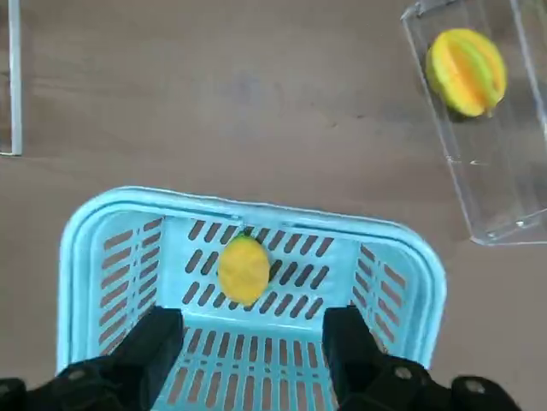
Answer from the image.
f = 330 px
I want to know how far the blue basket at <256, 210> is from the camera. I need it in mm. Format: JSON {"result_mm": 265}
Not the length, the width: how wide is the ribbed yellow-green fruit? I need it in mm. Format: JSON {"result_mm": 100}
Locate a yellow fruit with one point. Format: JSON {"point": [244, 269]}
